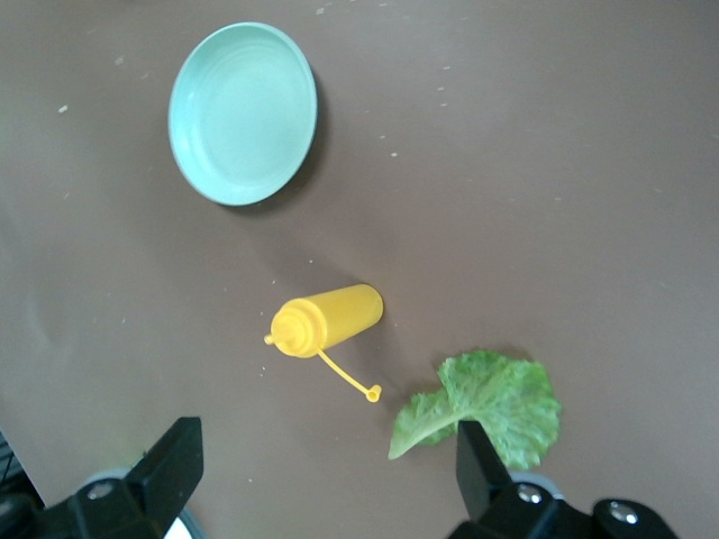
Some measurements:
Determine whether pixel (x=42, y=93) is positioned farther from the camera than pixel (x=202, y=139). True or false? true
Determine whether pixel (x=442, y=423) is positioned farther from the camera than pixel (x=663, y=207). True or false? true
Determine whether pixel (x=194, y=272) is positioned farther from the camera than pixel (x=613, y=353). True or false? true
